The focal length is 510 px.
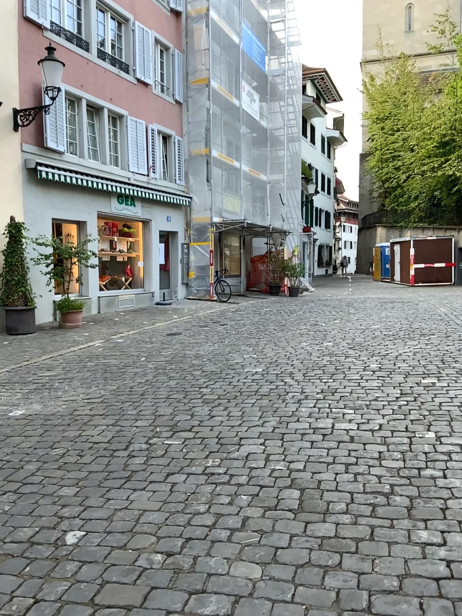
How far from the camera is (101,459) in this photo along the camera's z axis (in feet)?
11.8

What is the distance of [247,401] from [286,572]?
2543 millimetres

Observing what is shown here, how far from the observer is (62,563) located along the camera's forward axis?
2379 millimetres

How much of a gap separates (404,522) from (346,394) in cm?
222

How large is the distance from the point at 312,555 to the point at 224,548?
1.35 ft

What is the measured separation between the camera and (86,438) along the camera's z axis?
406 centimetres

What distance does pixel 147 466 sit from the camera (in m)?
3.39

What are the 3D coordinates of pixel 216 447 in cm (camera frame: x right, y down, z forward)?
(-11, 101, 364)

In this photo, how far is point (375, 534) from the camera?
2.41 meters

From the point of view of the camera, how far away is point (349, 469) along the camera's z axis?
313 centimetres

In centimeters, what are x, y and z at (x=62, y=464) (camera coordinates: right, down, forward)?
(-117, 110, 355)

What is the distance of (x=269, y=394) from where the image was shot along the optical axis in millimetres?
4875

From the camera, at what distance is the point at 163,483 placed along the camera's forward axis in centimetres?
312

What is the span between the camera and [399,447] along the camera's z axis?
134 inches

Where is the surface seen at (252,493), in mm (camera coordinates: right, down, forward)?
(118, 1065, 2916)

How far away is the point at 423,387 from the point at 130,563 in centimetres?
331
